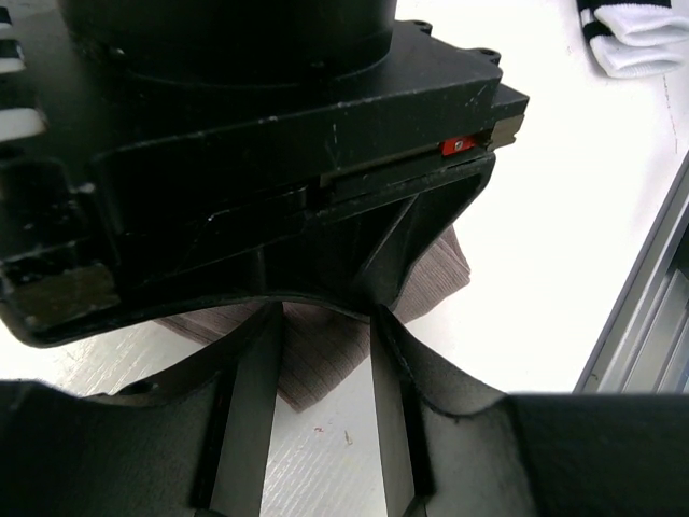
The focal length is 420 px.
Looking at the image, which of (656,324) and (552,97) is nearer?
(552,97)

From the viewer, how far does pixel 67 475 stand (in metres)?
0.040

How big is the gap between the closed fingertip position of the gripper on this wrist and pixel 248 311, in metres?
0.033

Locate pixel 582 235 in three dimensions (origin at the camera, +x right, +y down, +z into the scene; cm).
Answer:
(14.0, -1.5, 24.3)

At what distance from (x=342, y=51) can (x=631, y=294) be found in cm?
27.2

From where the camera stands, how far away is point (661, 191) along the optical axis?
0.273 metres

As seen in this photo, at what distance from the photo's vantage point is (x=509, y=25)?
22.4cm

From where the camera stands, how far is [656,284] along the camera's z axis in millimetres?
267

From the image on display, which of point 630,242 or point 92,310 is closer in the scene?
point 92,310

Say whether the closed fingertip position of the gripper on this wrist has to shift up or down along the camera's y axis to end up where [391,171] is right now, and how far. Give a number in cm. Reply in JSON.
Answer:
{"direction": "up", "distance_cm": 3.5}

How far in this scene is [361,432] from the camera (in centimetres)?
18.5

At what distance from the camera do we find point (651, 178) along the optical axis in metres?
0.269

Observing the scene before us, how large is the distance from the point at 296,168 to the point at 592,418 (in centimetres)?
4.6

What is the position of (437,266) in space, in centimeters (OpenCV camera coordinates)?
(4.0, 0.2, 17.8)

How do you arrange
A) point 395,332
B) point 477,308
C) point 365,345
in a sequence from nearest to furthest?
1. point 395,332
2. point 365,345
3. point 477,308

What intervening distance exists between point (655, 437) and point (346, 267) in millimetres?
91

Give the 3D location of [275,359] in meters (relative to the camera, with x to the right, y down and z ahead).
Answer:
(-0.021, 0.030, 0.129)

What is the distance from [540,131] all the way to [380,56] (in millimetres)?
195

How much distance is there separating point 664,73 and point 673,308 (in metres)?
0.155

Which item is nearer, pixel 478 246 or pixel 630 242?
pixel 478 246

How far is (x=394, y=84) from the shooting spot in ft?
0.212

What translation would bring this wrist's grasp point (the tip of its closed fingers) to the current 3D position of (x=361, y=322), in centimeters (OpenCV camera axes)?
(1.3, 0.7, 2.2)

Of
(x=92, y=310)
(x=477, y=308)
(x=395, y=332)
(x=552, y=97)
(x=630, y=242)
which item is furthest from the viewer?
(x=630, y=242)

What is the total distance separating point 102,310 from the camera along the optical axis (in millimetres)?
64

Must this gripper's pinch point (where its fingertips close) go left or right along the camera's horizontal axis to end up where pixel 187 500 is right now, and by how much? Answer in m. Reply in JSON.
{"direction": "left", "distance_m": 0.019}

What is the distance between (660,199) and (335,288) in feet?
0.862

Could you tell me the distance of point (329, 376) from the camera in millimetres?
168
